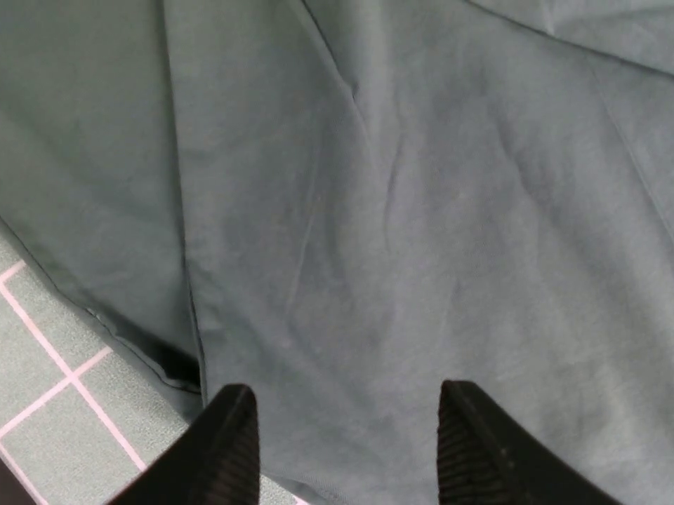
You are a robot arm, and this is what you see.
Q: How far is the surface at (670, 160) from the surface at (99, 394)? Tell me briefly.
A: Looks like 25.1 cm.
Q: what is distance of the surface at (519, 24) to the camera
Tell me briefly.
A: Close to 26.5 cm.
Q: I want to know how far the surface at (250, 380) is from the camera. Tell me briefly.
A: 25.2 cm.
Q: What distance is the surface at (342, 452) from the camera at? Answer in a sentence.
A: It's roughly 25.4 cm from the lens.
Q: What's the distance to the surface at (99, 394) from the camera position? Answer in a sentence.
A: It's about 25.2 cm away.
Q: How far is the surface at (640, 55) from me, looking through this camera? Answer in a sentence.
A: I'd say 26.3 cm.
